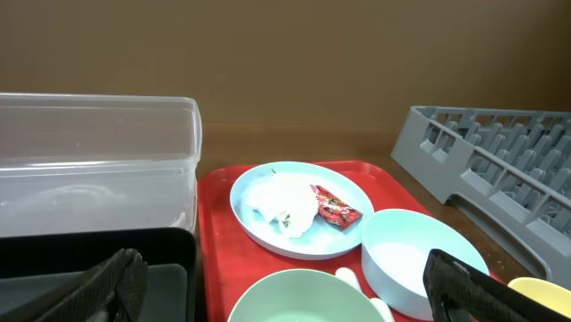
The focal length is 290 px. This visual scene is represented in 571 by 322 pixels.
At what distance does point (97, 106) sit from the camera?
38.3cm

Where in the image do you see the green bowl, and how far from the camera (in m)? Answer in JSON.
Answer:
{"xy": [294, 300], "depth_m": 0.253}

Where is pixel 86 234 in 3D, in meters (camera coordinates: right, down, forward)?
(-0.180, 0.066, 0.260)

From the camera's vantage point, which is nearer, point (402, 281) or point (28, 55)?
point (402, 281)

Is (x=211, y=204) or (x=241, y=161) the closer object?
(x=211, y=204)

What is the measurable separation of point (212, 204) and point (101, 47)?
0.336 meters

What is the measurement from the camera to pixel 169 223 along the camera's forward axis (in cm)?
32.6

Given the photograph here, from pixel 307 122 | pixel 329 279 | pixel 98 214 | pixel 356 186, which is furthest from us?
pixel 307 122

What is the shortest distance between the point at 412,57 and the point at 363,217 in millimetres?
416

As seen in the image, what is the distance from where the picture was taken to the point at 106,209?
29.9cm

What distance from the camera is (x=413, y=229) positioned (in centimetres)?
33.3

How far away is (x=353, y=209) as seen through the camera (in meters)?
0.379

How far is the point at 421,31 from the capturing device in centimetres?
59.0

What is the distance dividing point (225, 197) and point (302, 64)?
318 millimetres

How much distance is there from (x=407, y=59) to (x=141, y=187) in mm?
572

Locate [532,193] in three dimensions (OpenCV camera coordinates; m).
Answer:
(0.292, 0.038, 0.340)

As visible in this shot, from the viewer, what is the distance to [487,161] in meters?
0.380

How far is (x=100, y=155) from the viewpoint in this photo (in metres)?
0.423
